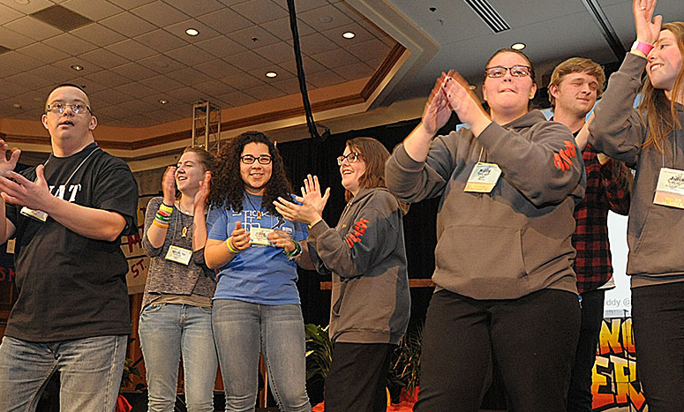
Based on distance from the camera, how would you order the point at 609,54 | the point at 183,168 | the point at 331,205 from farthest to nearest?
the point at 331,205 > the point at 609,54 > the point at 183,168

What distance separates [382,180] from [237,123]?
6.66 m

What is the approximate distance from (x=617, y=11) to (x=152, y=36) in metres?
4.26

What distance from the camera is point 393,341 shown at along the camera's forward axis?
2.25 m

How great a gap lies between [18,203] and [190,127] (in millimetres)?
7770

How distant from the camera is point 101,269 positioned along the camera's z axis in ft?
6.41

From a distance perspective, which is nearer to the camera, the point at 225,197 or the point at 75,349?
the point at 75,349

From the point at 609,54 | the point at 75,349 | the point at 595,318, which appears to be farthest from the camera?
the point at 609,54

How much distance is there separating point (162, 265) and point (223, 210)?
409 mm

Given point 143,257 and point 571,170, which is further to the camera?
point 143,257

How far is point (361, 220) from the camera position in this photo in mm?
2274

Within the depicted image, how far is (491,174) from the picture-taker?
1.62 m

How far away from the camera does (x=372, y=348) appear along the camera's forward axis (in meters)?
2.21

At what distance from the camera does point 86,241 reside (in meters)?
1.95

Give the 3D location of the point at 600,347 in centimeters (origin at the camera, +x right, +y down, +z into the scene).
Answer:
(206, 113, 545)

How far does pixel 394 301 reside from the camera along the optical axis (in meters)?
2.27

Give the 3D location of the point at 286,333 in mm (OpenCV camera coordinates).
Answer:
(-195, 446, 2425)

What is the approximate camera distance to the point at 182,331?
8.75ft

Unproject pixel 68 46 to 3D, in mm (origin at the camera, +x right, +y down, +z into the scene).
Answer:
(-2745, -1602, 7047)

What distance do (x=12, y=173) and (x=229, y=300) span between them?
85 cm

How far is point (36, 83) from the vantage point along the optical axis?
26.4 feet

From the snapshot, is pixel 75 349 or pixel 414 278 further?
pixel 414 278

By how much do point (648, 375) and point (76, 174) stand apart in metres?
1.64
